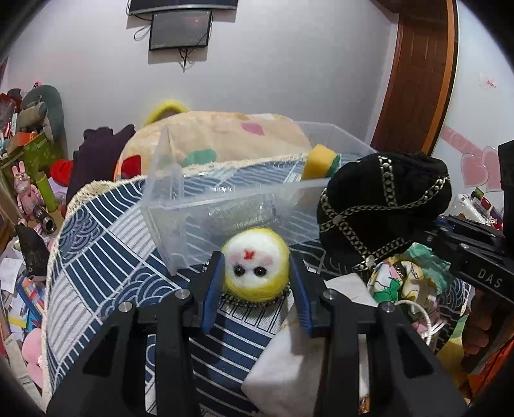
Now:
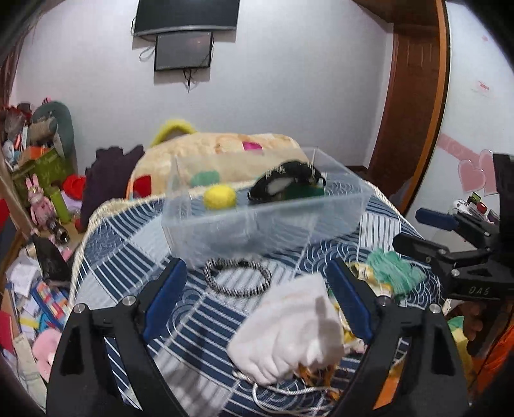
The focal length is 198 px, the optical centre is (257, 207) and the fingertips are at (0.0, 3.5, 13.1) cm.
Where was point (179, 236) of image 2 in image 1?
[166, 224]
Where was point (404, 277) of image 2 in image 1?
[442, 274]
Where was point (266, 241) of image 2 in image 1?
[280, 231]
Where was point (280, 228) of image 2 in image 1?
[297, 215]
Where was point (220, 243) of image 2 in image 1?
[223, 234]
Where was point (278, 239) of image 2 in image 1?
[295, 229]
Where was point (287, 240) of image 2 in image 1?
[306, 229]
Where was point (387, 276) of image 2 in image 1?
[431, 274]
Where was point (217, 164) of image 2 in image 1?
[212, 142]
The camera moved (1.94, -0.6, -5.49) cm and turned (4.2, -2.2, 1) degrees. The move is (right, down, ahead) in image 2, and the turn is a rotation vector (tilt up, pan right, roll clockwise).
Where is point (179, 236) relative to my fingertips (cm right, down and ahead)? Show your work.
In image 1: (166, 224)
Lens distortion: small
Without the rotation = (166, 224) rotated by (-4.2, 2.2, -1) degrees = (175, 240)
Parallax in x = 175 - 179 = -4 px, too small to triangulate
Estimated depth ≈ 17.2 cm
Right of the camera ≈ -7.2 cm
Down from the camera ≈ 2.7 cm
From the fingertips = (right, down, depth) - fingertips = (-7.2, 2.7, 17.2) - (0.0, 3.5, 13.1) = (-7.2, -0.8, 4.1) cm
Between the fingers? no
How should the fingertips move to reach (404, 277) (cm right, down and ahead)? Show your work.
In image 1: (442, 274)
Lens distortion: too large to triangulate
Estimated depth ≈ 16.4 cm
Right of the camera ≈ 16.4 cm
Down from the camera ≈ 7.7 cm
From the fingertips = (right, down, depth) - fingertips = (16.4, 7.7, 16.4) - (0.0, 3.5, 13.1) = (16.4, 4.2, 3.3) cm
Between the fingers? no
